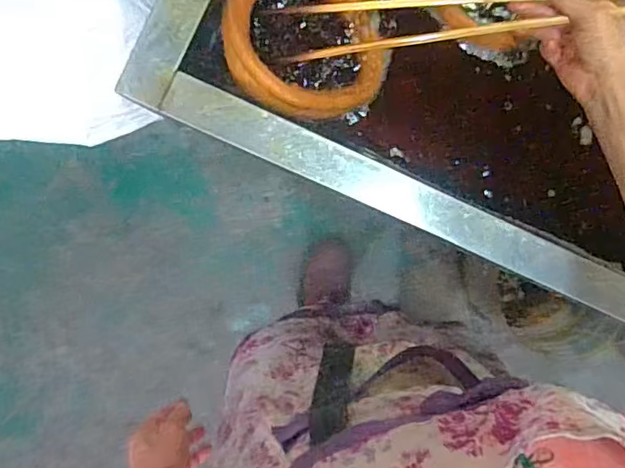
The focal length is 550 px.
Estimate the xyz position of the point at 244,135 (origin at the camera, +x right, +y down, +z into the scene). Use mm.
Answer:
(-60, -92, 512)

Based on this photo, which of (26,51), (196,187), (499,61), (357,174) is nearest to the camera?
(357,174)

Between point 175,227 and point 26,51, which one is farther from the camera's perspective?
point 175,227

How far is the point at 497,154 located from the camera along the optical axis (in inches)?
23.88

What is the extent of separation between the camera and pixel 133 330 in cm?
139.1

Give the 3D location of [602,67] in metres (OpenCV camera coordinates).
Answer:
(0.246, -0.142, 0.432)

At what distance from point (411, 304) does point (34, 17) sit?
971mm

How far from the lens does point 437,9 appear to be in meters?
0.57

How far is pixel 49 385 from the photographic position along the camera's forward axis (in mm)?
1415

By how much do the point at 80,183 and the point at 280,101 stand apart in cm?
94.3

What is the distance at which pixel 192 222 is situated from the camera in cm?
136.4

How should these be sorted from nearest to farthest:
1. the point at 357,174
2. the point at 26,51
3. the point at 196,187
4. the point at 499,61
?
the point at 357,174, the point at 499,61, the point at 26,51, the point at 196,187

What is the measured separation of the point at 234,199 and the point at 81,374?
0.54 metres

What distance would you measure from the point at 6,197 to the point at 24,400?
0.47 metres

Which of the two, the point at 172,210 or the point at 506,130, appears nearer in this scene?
the point at 506,130

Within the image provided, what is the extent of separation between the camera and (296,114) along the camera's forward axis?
0.55 m

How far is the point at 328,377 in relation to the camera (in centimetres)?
52.2

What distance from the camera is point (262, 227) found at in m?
1.35

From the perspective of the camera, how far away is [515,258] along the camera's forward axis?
521 mm

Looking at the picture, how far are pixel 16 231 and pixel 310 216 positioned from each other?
2.181ft

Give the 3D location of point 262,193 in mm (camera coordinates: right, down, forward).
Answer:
(-115, -100, 1343)

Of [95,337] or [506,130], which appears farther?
[95,337]

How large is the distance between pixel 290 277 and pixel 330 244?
0.12 metres
